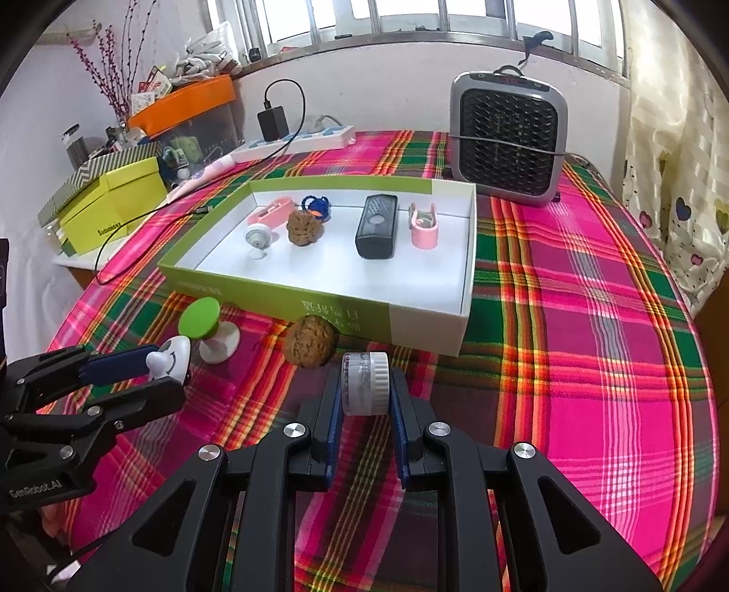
From the lens, the white lid at column 366, row 383 is about 0.10 meters away.
The grey fan heater at column 508, row 140 lies at a distance from the white lid at column 366, row 383 of about 0.24 meters.
The depth of the grey fan heater at column 508, row 140 is 0.20 meters.
Going straight from the spot at pixel column 304, row 416 to the spot at pixel column 449, row 210 covers 0.21 meters.
